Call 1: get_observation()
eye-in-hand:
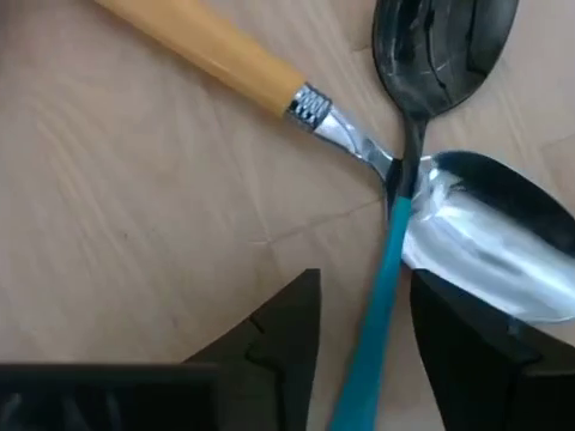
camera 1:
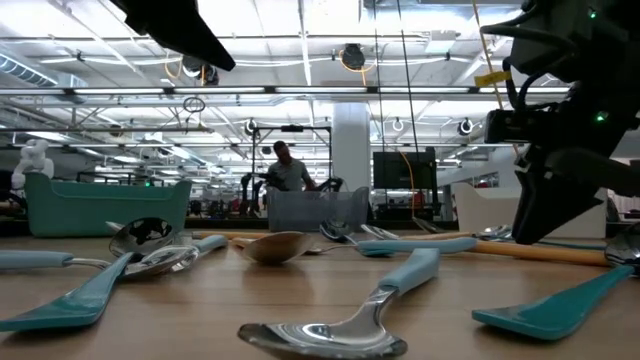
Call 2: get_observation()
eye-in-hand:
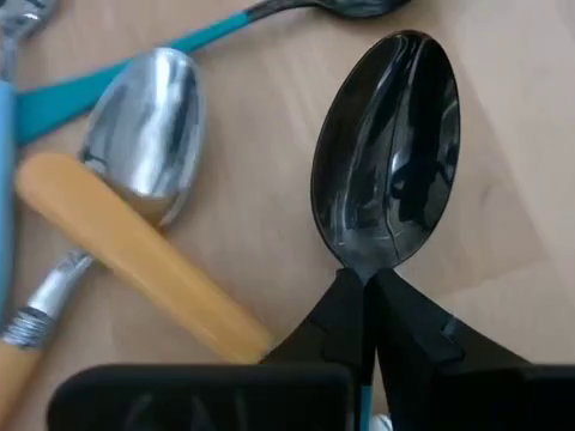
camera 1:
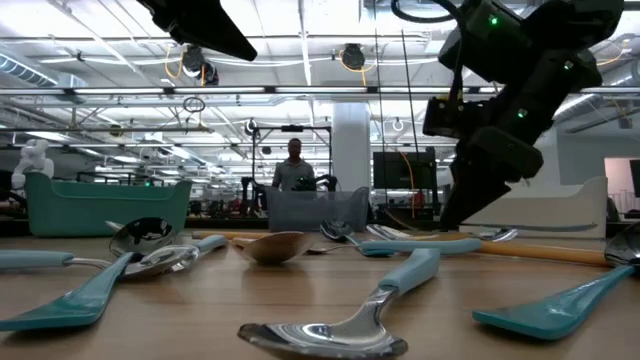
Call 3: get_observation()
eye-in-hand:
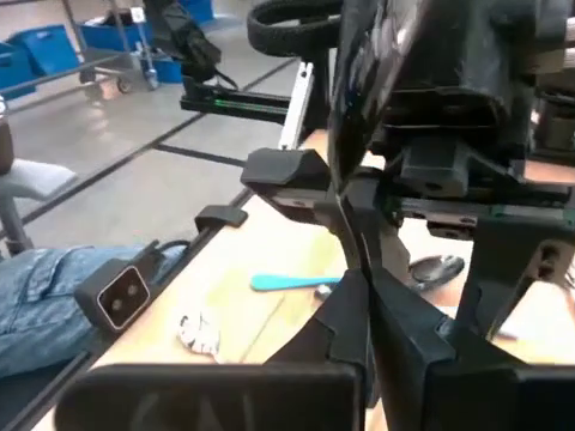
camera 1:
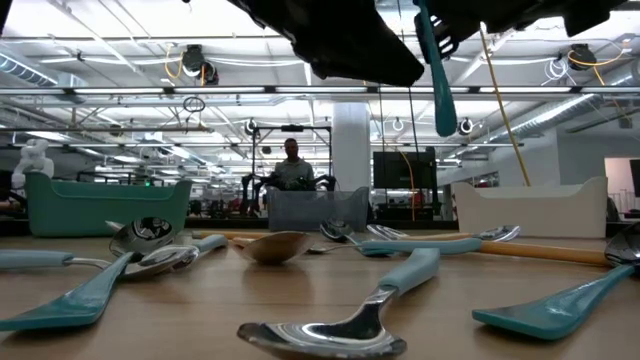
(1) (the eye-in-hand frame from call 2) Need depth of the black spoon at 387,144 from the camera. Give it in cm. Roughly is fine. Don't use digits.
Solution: Ten centimetres
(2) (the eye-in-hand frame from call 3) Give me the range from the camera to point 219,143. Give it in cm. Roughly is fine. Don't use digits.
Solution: Two hundred thirty-six centimetres
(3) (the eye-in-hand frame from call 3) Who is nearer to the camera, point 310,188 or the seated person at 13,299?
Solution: Point 310,188
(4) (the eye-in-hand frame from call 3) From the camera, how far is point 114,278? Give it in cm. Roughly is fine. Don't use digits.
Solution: Thirty-four centimetres
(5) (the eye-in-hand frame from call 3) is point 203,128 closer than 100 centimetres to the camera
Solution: Nope
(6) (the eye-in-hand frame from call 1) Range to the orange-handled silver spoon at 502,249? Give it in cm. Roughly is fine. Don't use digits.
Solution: Ten centimetres
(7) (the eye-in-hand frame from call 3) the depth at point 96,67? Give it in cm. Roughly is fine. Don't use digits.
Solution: Three hundred fifteen centimetres
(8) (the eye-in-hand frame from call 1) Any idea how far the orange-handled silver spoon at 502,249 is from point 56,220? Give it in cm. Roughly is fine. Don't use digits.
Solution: Twelve centimetres
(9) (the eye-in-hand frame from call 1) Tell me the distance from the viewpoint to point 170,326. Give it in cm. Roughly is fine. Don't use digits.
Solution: Ten centimetres
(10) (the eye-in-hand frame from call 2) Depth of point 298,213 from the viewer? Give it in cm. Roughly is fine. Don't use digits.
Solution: Thirteen centimetres
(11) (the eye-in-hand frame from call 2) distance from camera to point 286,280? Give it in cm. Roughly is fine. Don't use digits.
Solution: Thirteen centimetres
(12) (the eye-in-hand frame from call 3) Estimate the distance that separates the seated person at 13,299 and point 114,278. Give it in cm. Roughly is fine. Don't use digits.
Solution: Thirty-nine centimetres
